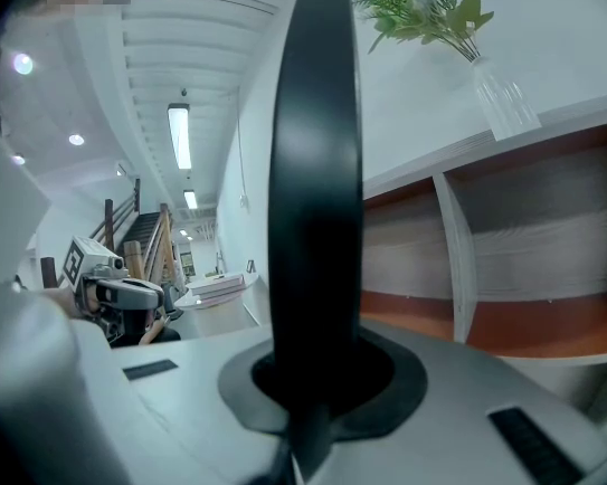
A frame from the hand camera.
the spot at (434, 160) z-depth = 8 inches
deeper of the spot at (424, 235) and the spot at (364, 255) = the spot at (364, 255)
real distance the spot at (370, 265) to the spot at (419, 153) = 11 inches
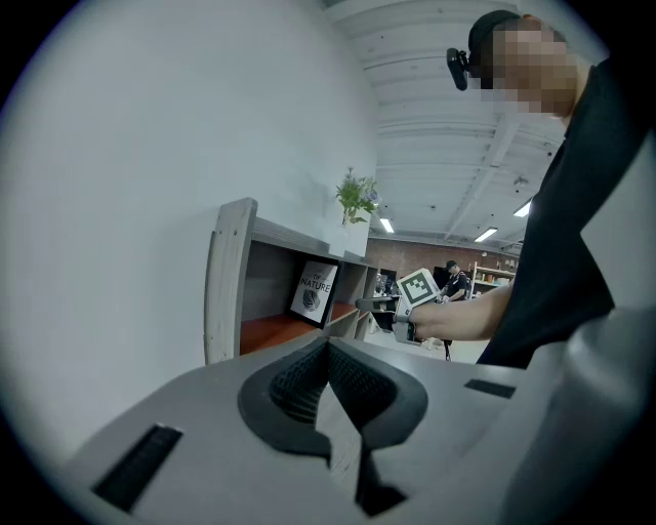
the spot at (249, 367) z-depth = 3 inches
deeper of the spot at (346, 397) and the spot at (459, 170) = the spot at (459, 170)
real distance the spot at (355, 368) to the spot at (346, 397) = 1 inch
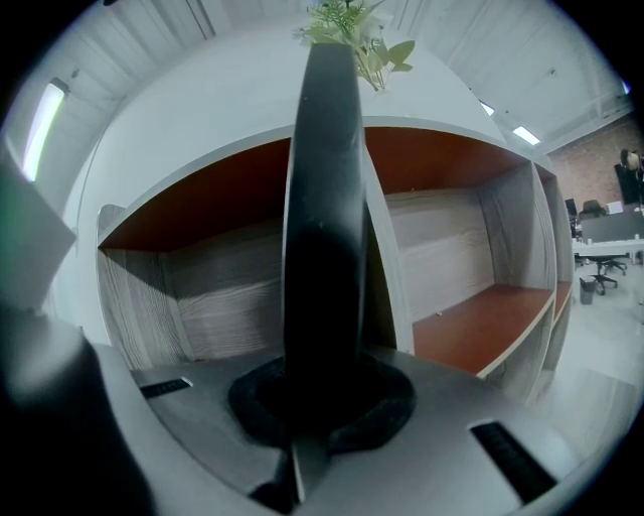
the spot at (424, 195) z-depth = 8 inches
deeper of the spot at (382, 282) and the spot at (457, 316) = the spot at (457, 316)
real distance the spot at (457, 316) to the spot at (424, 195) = 8 inches
